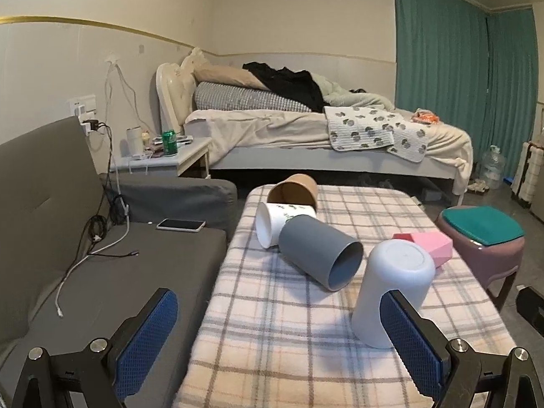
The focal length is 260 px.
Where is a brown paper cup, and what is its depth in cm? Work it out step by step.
Location: (297, 189)
Opposite edges: (274, 186), (317, 193)
Size in the image = √((317 − 274)² + (193 − 186)²) = 44 px
Physical size ≈ 7.5 cm
Depth = focal length × physical size ÷ size in the image = 260 × 7.5 ÷ 44 = 44.3 cm
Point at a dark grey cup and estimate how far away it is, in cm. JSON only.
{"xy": [316, 247], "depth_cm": 30.7}
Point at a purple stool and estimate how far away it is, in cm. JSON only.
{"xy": [494, 262], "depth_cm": 45.8}
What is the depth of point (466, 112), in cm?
257.6
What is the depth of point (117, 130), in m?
1.040
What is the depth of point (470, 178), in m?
2.231
